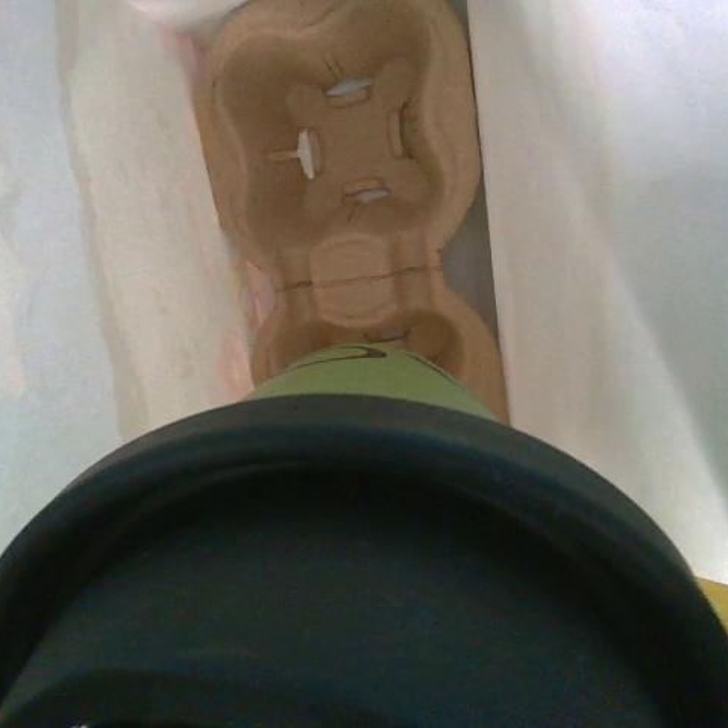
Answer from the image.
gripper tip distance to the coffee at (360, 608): 4.3 cm
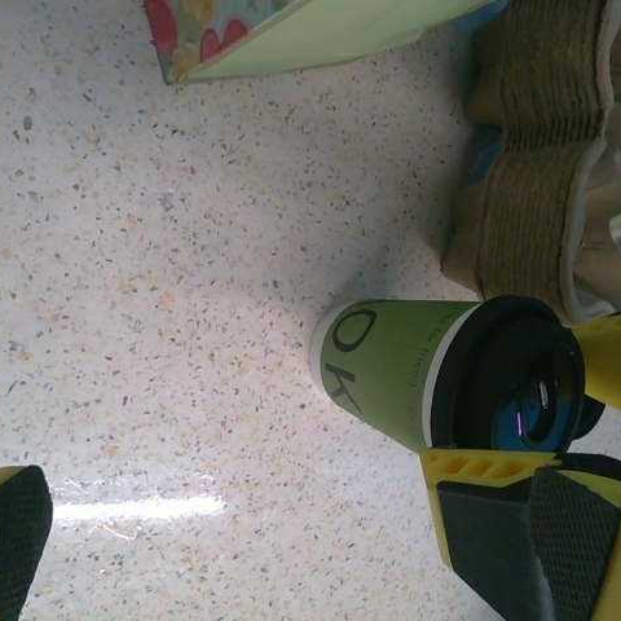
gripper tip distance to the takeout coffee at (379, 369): 14.3 cm
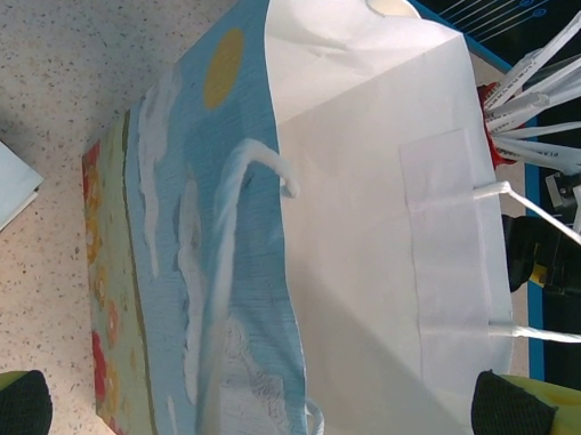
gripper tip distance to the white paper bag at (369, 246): 18.9 cm
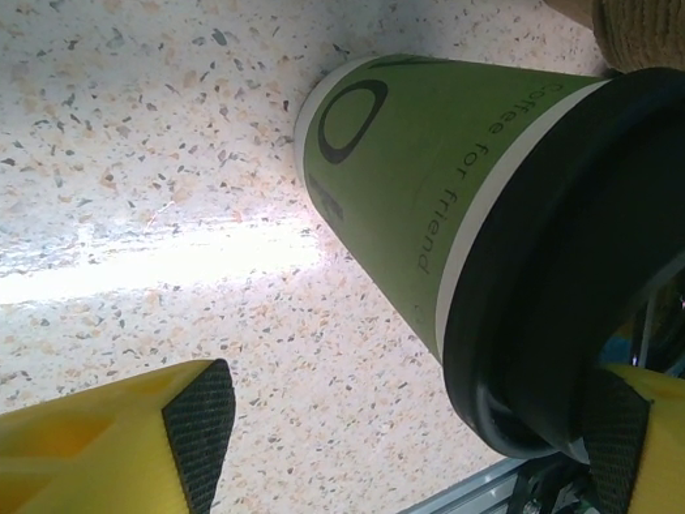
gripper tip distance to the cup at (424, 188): 3.8 cm
